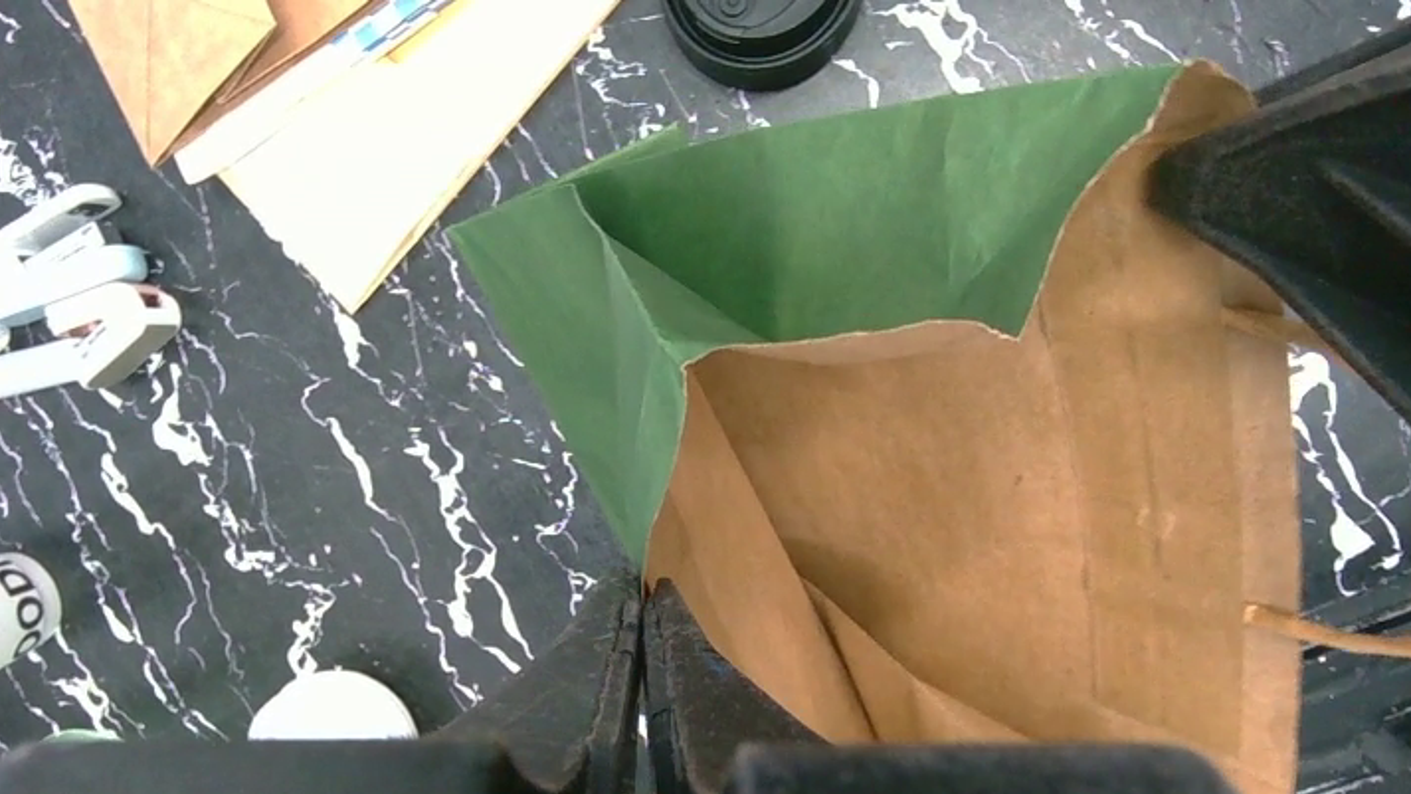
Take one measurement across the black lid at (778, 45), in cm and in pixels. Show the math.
Real size ≈ 7.0 cm
Opposite edges: (677, 45), (840, 45)
Size in the image = 840 - 677 = 163 px
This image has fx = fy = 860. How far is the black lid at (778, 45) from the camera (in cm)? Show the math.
Depth = focal length × real size / size in the image = 860 × 7.0 / 163 = 36.9 cm
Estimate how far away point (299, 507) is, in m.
0.477
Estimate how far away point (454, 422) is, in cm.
45.0
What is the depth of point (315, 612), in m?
0.488
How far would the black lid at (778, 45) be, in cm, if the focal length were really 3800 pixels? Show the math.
Depth = focal length × real size / size in the image = 3800 × 7.0 / 163 = 163.2 cm
